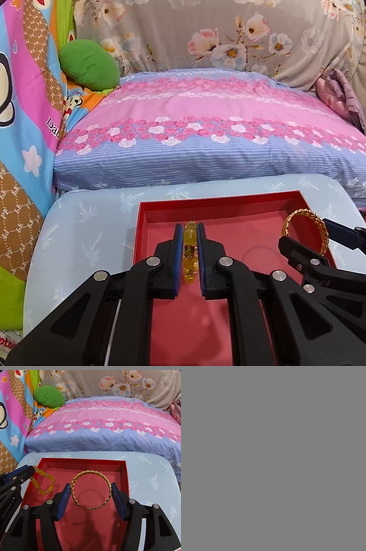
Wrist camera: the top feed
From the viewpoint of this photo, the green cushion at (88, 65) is 51cm away.
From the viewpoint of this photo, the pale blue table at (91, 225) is 25cm away.
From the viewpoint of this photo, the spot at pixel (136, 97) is 57cm away.
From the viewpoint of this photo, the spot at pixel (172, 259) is 8cm away.
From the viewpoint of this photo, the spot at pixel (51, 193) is 30cm away.
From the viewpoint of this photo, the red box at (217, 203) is 23cm away.
